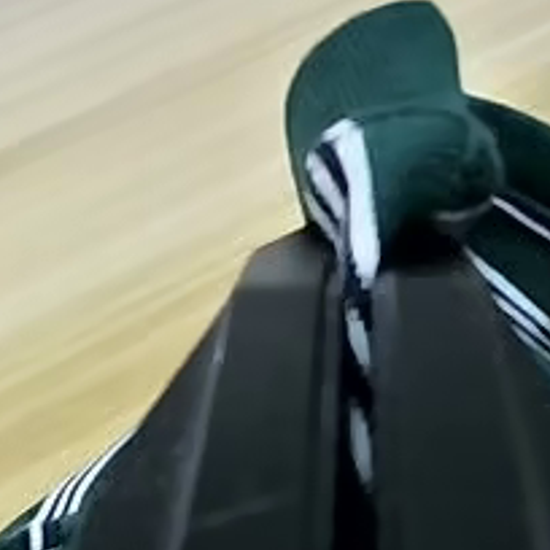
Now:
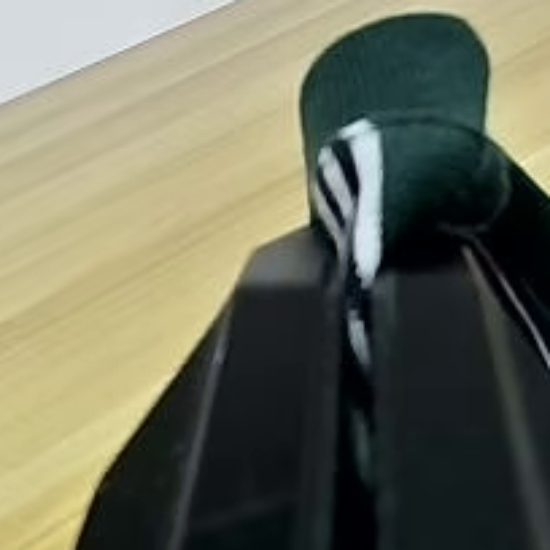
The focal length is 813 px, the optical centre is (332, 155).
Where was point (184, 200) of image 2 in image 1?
[247, 11]
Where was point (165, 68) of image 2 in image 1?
out of view
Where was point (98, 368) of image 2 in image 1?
[155, 167]
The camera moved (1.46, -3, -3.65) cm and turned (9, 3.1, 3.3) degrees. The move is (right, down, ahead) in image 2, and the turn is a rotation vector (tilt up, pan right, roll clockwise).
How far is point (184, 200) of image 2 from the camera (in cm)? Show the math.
In image 1: (247, 11)
Lens distortion: small
With the camera's turn undone = (247, 11) rotated by (-9, -3.1, -3.3) degrees = (199, 146)
Disparity in y = 146 − 200 = -54 px
Pixels from centre = 146 − 155 = -9 px
Depth = (focal length × move down − pixels from centre × move ahead) ÷ disparity = (813 × (-3) − (-9) × (-3.65)) ÷ (-54) = (-2439 − 32.85) ÷ (-54) = -2471.85 ÷ (-54) = 45.8 cm
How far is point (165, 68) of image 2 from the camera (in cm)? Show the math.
In image 1: out of view, so can't triangulate
Estimated depth ≈ 69.8 cm
